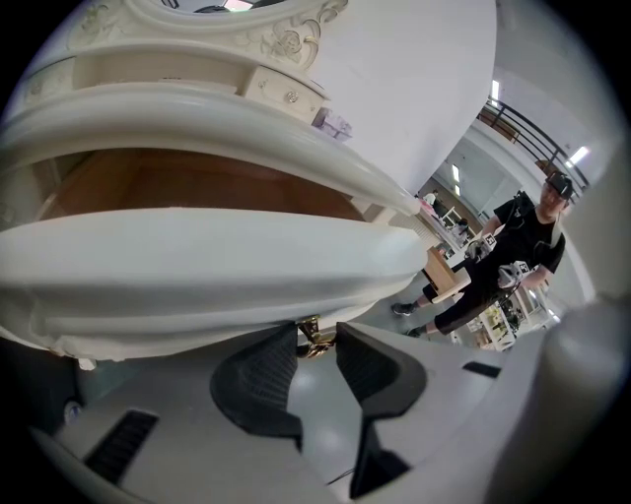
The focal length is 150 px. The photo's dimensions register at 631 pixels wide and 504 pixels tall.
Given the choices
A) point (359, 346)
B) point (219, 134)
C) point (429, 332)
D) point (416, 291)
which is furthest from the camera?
point (416, 291)

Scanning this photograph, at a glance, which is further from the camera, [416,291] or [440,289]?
[416,291]

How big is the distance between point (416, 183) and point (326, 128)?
3.950 feet

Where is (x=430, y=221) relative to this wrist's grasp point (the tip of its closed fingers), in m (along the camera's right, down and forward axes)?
(0.503, -0.190, 0.438)

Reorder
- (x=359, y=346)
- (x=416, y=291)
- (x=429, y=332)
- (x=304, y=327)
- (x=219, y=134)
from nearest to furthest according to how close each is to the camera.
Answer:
(x=219, y=134) → (x=359, y=346) → (x=304, y=327) → (x=429, y=332) → (x=416, y=291)

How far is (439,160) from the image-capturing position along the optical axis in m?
0.94

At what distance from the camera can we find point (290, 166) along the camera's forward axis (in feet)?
0.27

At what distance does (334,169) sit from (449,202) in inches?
286.30

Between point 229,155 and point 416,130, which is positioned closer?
point 229,155

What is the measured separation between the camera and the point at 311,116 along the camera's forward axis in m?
0.29

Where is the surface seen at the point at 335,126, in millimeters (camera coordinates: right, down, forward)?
(56, -324, 310)

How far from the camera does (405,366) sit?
4.5cm

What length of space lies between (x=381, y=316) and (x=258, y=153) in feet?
4.48

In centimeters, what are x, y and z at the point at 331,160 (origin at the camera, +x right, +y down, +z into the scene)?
(1.1, -5.9, 8.5)

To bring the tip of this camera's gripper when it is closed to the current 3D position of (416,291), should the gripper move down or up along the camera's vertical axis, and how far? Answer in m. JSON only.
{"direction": "down", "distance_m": 0.437}

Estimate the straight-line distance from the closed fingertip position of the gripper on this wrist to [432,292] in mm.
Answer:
958

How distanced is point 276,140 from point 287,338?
0.361 ft

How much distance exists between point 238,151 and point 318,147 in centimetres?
4.5

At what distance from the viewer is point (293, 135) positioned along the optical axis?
0.07 meters

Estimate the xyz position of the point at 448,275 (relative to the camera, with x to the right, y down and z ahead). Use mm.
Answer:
(701, 117, 617)

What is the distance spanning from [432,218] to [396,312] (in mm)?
984

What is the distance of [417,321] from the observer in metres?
1.28

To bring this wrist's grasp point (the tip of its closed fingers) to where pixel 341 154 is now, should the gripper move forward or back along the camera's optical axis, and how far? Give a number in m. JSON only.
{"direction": "back", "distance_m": 0.023}

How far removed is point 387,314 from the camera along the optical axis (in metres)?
1.19

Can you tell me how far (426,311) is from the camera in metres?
1.45

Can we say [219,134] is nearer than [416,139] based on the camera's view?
Yes

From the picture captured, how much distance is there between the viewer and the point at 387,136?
565 millimetres
